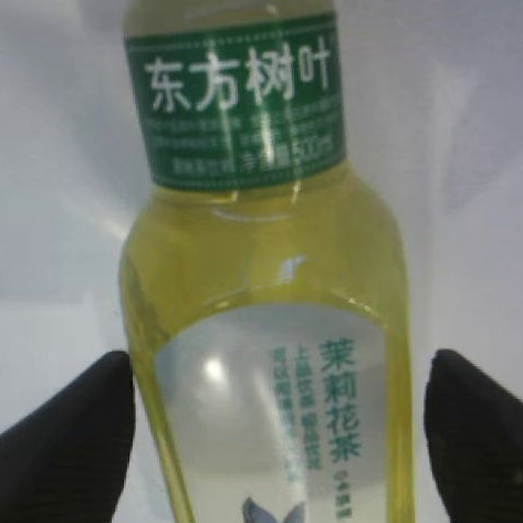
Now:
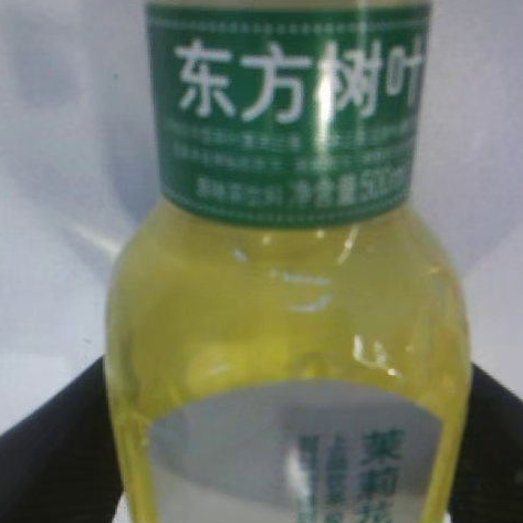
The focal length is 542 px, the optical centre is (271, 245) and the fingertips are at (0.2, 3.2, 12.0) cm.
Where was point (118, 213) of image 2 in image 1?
[124, 207]
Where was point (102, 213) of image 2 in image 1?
[112, 203]
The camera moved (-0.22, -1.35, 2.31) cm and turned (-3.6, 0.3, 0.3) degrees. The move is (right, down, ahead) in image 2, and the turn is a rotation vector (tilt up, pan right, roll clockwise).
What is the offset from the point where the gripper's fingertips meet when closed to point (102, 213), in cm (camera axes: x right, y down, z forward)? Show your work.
In image 1: (112, 203)
Lens distortion: small
With the camera's turn undone = (112, 203) rotated by (3.6, -0.3, -0.3) degrees = (108, 169)
Disparity in y = 169 - 213 = -44 px
Pixels from centre = 169 - 245 = -76 px
Depth = (focal length * move down - pixels from centre * move ahead) / disparity = (542 * (-1.35) - (-76) * 2.31) / (-44) = (-731.7 - (-175.56)) / (-44) = -556.14 / (-44) = 12.6 cm
Right of the camera = (x - centre x) * depth / focal length = (102 - 271) * 12.6 / 542 = -3.9 cm
Down from the camera = (y - centre y) * depth / focal length = (213 - 245) * 12.6 / 542 = -0.7 cm
From the fingertips = (right, down, depth) - fingertips = (-3.9, -0.7, 12.6) - (0.2, 3.2, 12.0) = (-4.1, -3.9, 0.6) cm
Would the fingertips close on that exact spot? no
